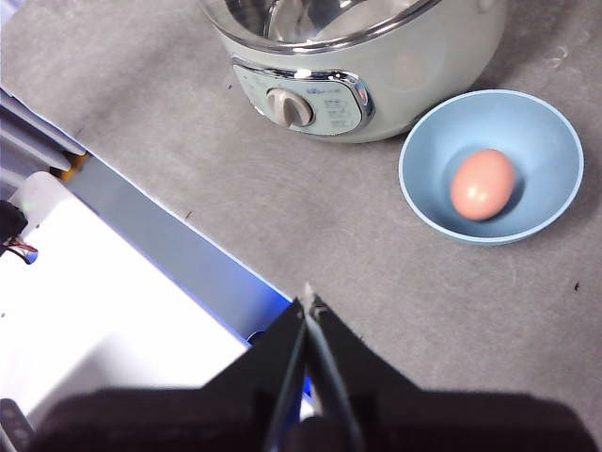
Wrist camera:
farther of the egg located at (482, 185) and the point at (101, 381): The point at (101, 381).
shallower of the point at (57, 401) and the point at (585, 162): The point at (585, 162).
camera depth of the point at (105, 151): 50.9 centimetres.
